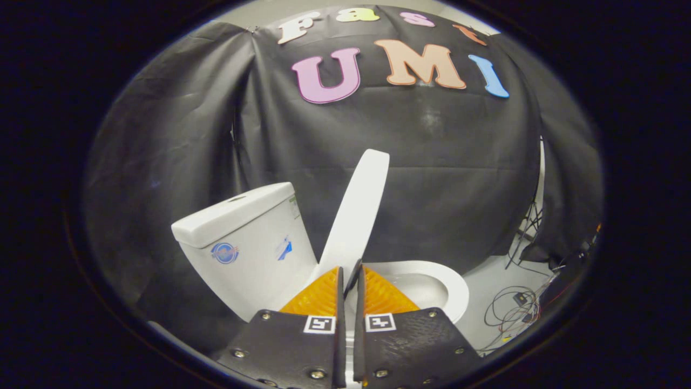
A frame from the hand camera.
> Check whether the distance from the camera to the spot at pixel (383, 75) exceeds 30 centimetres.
Yes
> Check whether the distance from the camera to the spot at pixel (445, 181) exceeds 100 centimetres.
No
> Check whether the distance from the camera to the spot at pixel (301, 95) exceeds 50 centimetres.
Yes
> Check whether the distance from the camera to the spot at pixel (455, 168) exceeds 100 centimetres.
No
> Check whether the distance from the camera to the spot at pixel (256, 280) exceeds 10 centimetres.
Yes
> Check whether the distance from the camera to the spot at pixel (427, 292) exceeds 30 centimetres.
Yes
